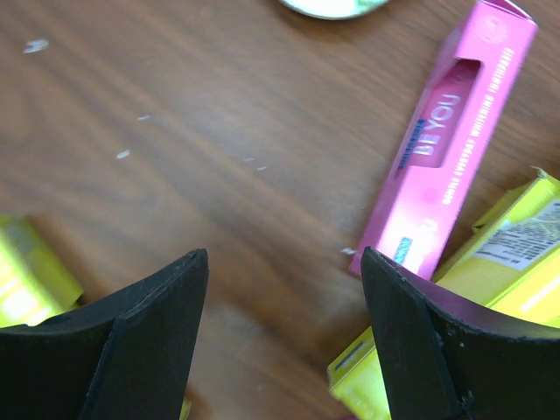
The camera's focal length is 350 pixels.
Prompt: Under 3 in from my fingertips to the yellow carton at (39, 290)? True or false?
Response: false

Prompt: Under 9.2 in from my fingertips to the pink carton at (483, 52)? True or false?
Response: true

